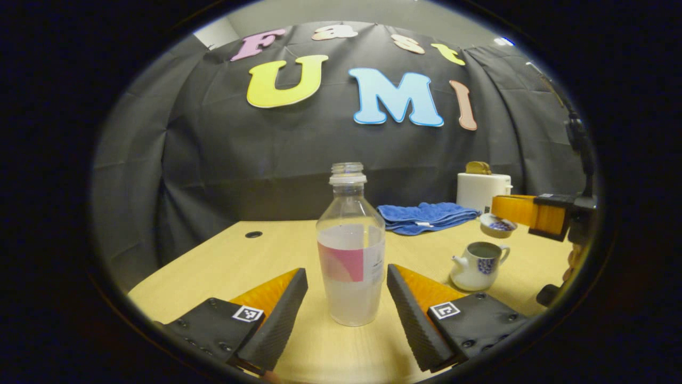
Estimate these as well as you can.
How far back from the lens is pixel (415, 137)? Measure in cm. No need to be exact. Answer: I'd estimate 57 cm.
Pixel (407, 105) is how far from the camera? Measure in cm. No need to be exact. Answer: Pixel (407, 105) sits about 54 cm away.
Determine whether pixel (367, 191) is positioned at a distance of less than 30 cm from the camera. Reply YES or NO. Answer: NO
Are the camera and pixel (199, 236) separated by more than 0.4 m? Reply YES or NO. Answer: YES
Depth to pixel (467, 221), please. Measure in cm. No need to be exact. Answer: About 46 cm from the camera.
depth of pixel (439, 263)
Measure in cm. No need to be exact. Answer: Maybe 28 cm.
